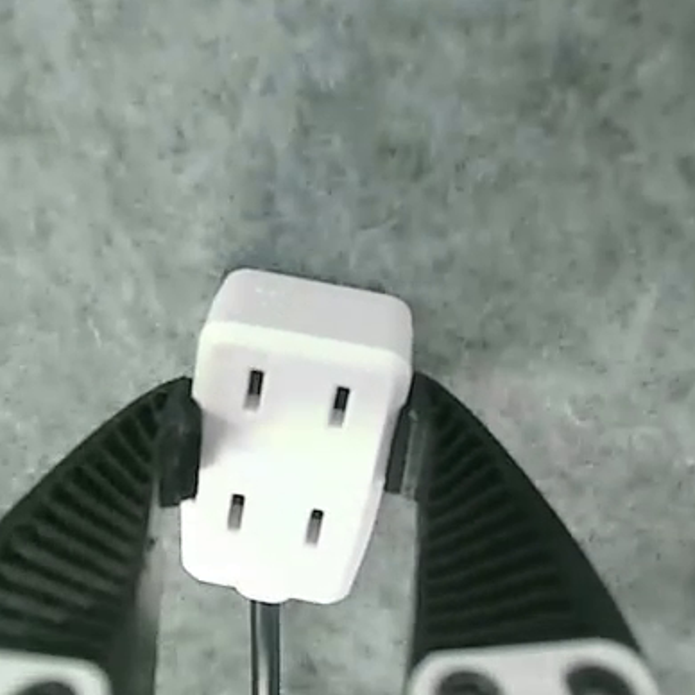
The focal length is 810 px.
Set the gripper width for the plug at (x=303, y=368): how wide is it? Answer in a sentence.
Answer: The estimated width of the plug at (x=303, y=368) is 0.027 m.
